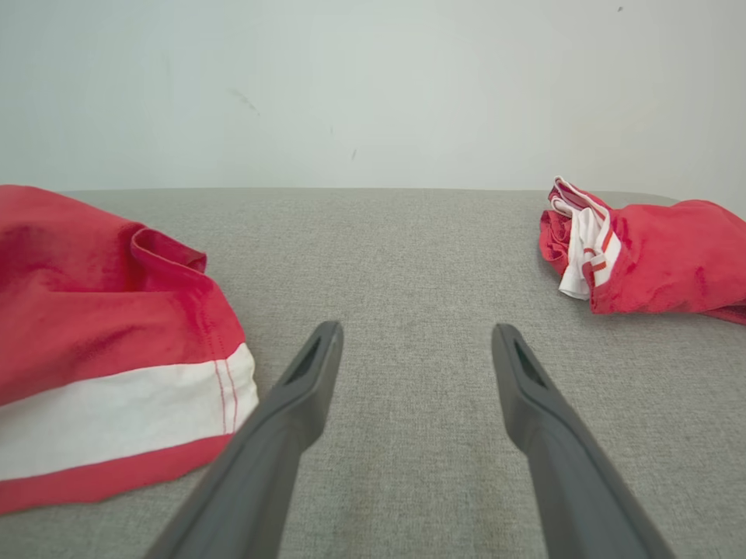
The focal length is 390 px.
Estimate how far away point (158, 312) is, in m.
0.19
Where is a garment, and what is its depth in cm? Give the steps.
Location: (65, 310)
Edges: (92, 206), (92, 501)
Span in the image = 501 - 206 = 295 px
True span ≈ 14.1 cm
Distance = focal length * true span / span in the image = 390 * 14.1 / 295 = 18.6 cm
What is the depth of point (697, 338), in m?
0.24
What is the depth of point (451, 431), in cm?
18.6
